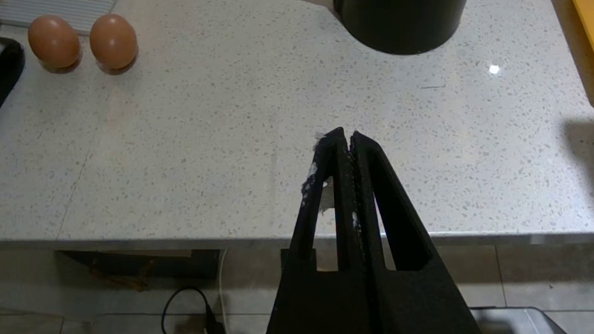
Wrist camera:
distance from camera to the spot at pixel (14, 27)?
A. 32 inches
B. 18 inches
B
the spot at pixel (410, 41) further from lens than the spot at pixel (20, 319)
A. No
B. Yes
A
Is the spot at pixel (491, 262) or is the spot at pixel (131, 246) the farther one from the camera?
A. the spot at pixel (131, 246)
B. the spot at pixel (491, 262)
B
